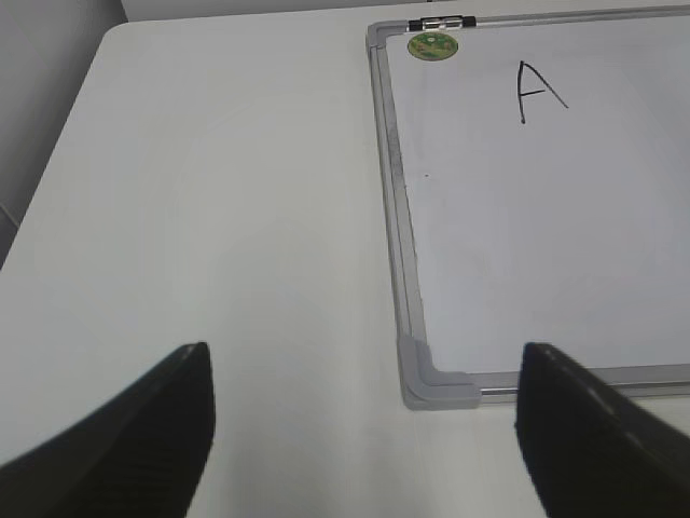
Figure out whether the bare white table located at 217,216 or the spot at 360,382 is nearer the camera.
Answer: The spot at 360,382
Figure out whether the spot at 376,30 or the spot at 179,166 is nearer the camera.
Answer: The spot at 179,166
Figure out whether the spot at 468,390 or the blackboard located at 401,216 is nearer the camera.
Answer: The spot at 468,390
